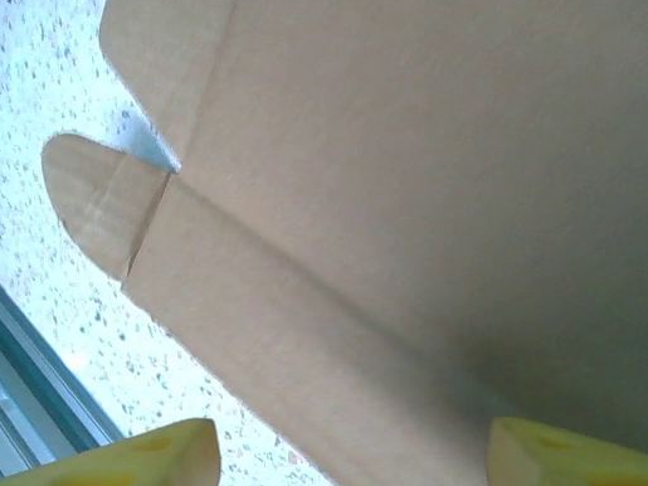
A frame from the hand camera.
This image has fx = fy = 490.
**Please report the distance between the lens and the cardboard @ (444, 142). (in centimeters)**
It's about 11.9 centimeters away.

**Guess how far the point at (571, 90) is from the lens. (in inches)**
The point at (571, 90) sits about 3.9 inches away.

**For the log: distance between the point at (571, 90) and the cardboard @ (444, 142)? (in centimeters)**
Somewhere around 3.0 centimeters.

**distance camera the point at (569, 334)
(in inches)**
About 4.0 inches.

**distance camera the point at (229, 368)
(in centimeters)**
Close to 15.9 centimeters.

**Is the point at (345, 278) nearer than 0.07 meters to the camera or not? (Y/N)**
N

